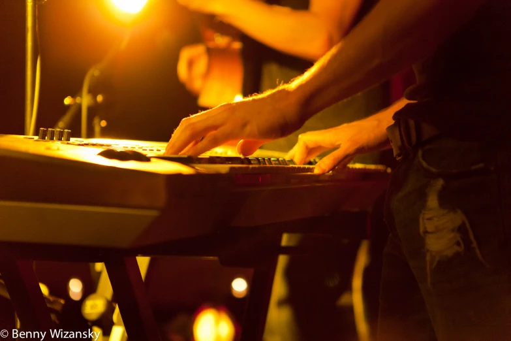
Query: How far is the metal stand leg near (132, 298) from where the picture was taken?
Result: 93.5 centimetres.
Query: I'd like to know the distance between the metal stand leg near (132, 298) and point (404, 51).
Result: 50.4 centimetres.
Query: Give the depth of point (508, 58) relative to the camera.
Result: 92.9 centimetres.
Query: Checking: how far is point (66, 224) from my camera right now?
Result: 85.1 centimetres.
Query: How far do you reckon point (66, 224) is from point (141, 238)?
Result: 9.8 centimetres.
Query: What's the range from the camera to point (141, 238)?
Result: 83.6 centimetres.
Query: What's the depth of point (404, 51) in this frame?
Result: 93.3 centimetres.
